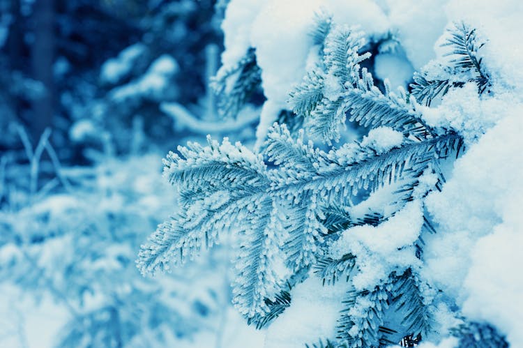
proximity winner the small pine sprig seen at x=351, y=93 vs the surface at x=301, y=49 = The small pine sprig seen at x=351, y=93.
viewer distance to the surface at x=427, y=139 = 58.0 centimeters.
camera-to-surface at x=352, y=262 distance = 59.3 centimeters.
true distance the small pine sprig seen at x=351, y=93 to the surface at x=352, y=262 = 17.6 centimeters.
the surface at x=298, y=291 distance from viewpoint = 63.3 centimeters.
est. distance the surface at x=301, y=49 to the surface at x=427, y=139 = 27.4 centimeters.
